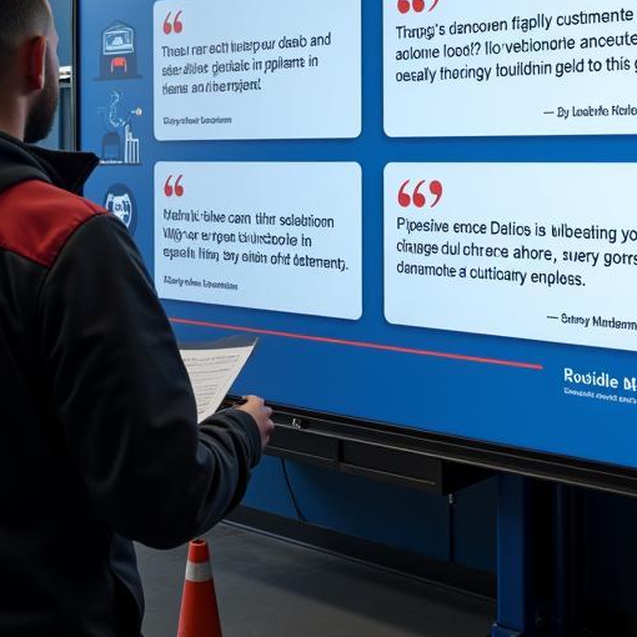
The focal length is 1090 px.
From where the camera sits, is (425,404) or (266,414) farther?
(425,404)

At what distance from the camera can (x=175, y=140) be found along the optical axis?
10.9 ft

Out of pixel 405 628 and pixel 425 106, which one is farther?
pixel 405 628

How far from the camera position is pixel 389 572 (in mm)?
4079

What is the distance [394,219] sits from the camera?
112 inches

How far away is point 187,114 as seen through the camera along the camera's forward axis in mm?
3271

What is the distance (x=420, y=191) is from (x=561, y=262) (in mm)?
433

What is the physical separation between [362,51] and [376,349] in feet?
2.60

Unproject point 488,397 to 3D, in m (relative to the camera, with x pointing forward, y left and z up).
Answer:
(2.72, -0.42, -0.19)

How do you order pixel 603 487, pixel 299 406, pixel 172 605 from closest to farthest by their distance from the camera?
1. pixel 603 487
2. pixel 299 406
3. pixel 172 605

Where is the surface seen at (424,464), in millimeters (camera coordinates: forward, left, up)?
(2837, -271, -368)

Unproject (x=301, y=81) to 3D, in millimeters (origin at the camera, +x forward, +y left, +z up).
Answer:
(2978, 47, 658)

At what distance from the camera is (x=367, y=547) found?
4.17 m

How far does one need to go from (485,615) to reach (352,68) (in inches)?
74.5

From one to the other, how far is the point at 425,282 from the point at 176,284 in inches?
36.4

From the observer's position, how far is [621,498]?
3.50 m

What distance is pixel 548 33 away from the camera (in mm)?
2517

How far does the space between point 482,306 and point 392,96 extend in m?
0.60

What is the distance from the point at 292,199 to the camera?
9.97ft

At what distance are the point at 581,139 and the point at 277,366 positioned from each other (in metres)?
1.13

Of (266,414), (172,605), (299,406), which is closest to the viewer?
(266,414)

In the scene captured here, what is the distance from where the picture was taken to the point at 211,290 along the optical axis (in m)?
3.27

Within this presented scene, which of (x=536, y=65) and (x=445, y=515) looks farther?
(x=445, y=515)
